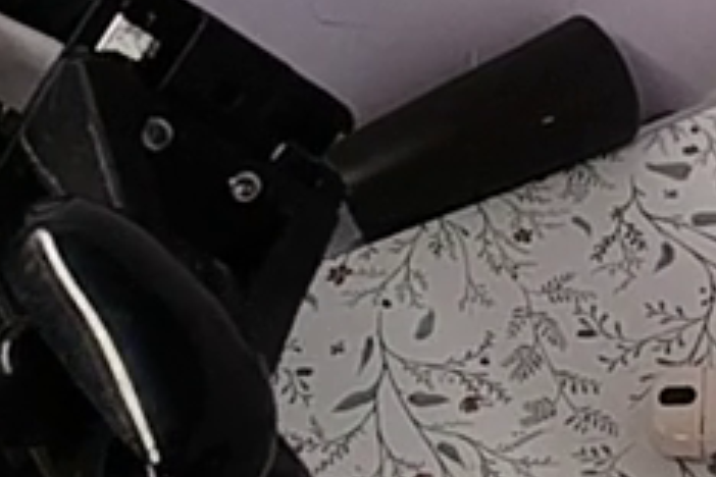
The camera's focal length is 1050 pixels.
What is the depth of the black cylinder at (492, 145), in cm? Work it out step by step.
Physical size ≈ 8.4 cm
Opposite edges: (458, 77), (513, 187)
Size in the image = √((513 - 458)² + (187 - 77)²) = 123 px
Distance = focal length · physical size / size in the image = 1050 · 8.4 / 123 = 71.7 cm
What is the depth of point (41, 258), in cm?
12.4
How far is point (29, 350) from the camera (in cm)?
12.9
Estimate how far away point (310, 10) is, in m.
0.701
